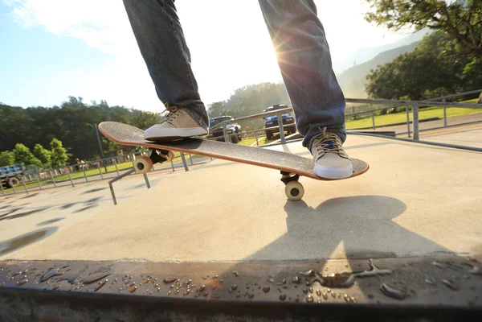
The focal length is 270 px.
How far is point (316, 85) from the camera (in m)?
0.66
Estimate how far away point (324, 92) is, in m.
0.66
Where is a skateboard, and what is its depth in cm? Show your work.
Position in the image: (224, 153)
Opposite edges: (99, 129), (364, 172)
Size in pixels = sqrt((364 - 99)^2 + (172 - 129)^2) = 268 px
Real size: about 77.0 cm
Depth = focal length * real size / size in pixels = 270 * 77.0 / 268 = 77.6 cm
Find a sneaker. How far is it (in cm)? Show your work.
Position in the image: (175, 126)
Opposite edges: (144, 132), (198, 122)
Size in pixels = sqrt((198 - 144)^2 + (132 - 122)^2) = 55 px
Real size: about 15.6 cm
Depth = focal length * real size / size in pixels = 270 * 15.6 / 55 = 76.6 cm
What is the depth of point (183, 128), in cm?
79.5
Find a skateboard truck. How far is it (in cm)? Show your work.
Position in the image: (153, 159)
Opposite edges: (134, 167), (172, 151)
Size in pixels = sqrt((172 - 134)^2 + (167 - 151)^2) = 41 px
Real size: about 12.7 cm
Depth = focal length * real size / size in pixels = 270 * 12.7 / 41 = 83.6 cm
